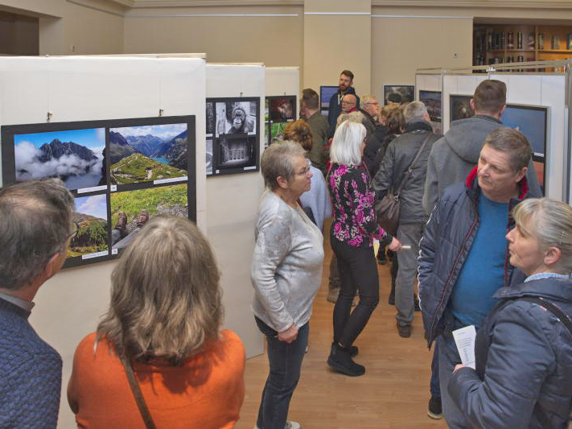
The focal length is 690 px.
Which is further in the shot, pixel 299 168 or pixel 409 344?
pixel 409 344

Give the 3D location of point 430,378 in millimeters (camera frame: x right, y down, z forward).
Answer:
(1016, 1158, 4881)

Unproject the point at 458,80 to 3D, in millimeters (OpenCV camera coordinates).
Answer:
(1699, -1312, 6798)

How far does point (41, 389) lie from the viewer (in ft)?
5.20

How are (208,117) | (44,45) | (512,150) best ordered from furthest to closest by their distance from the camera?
(44,45) > (208,117) > (512,150)

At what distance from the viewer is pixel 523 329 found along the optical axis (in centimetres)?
193

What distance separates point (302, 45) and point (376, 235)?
1046 centimetres

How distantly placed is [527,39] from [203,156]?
13372 mm

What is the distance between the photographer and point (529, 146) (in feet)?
9.11

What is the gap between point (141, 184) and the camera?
348 centimetres

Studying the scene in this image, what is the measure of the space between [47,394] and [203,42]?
13.8 metres

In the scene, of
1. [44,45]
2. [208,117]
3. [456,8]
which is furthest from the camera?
[456,8]

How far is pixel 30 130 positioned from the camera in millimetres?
2981

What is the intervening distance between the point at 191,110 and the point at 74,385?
83.0 inches

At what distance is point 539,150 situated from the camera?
165 inches

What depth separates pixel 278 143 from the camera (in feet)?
11.3

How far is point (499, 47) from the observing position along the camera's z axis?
1540 centimetres

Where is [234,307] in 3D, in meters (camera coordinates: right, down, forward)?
(-0.37, 0.66, 4.95)

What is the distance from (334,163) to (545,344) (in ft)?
9.44

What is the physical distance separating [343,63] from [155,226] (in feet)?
40.5

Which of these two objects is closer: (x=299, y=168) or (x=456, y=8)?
(x=299, y=168)

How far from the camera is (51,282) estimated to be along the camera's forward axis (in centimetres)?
326

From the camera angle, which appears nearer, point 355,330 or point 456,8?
point 355,330
